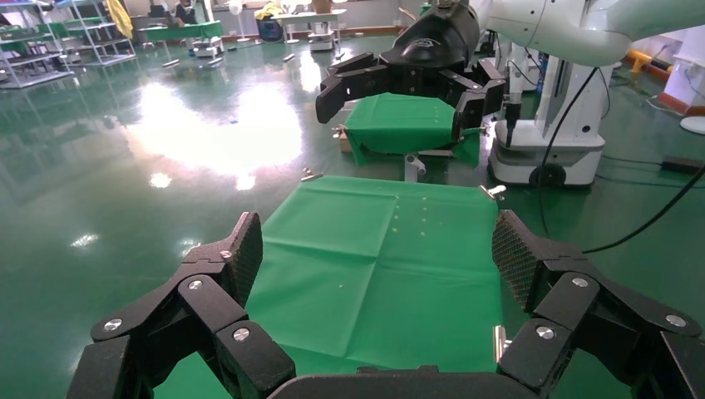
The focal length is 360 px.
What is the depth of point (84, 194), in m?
2.224
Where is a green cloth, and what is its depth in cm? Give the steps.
Location: (209, 29)
Endpoints: (146, 36), (222, 28)
Apparent size = √((222 − 146)² + (36 − 28)²) = 76 px
Actual size ≈ 111.6 cm
Depth = focal length × actual size / apparent size = 360 × 111.6 / 76 = 528.6 cm
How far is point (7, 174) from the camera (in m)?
2.432
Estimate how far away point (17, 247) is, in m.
1.825
